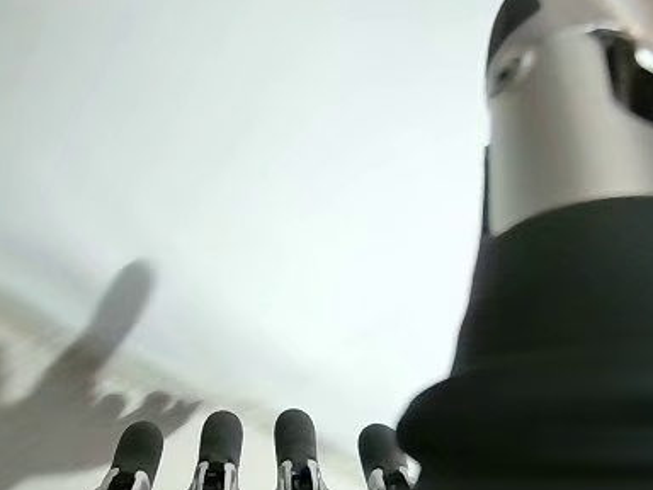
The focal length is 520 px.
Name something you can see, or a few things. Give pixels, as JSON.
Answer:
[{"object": "pillow", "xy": [225, 143]}]

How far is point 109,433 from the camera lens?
25.4 cm

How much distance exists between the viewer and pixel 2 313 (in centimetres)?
26.9

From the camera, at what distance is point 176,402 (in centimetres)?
26.6

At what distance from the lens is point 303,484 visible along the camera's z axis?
4.77 inches
